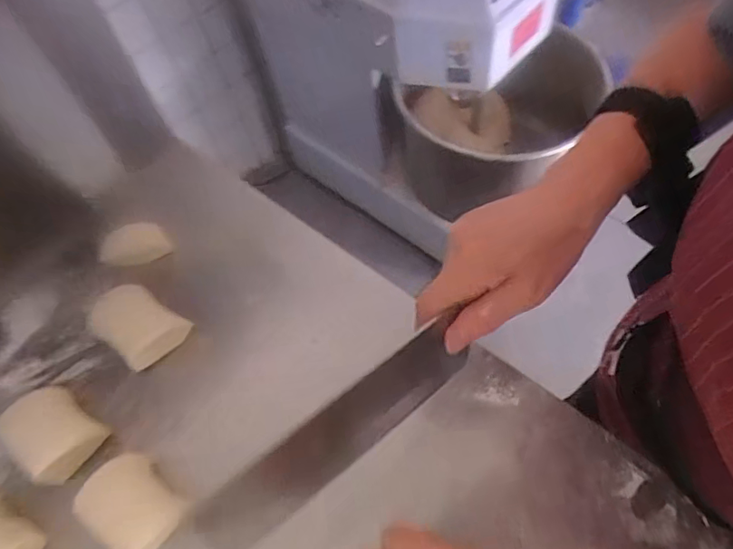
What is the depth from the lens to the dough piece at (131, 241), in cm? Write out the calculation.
Edges: (98, 252), (172, 242)
Real span across the view ≈ 7.0 cm
Span in pixels = sqrt((172 - 98)^2 + (252 - 242)^2) = 75 px
Focal length ≈ 510 px
Distance = focal length * real span / span in pixels = 510 * 7.0 / 75 = 47.6 cm
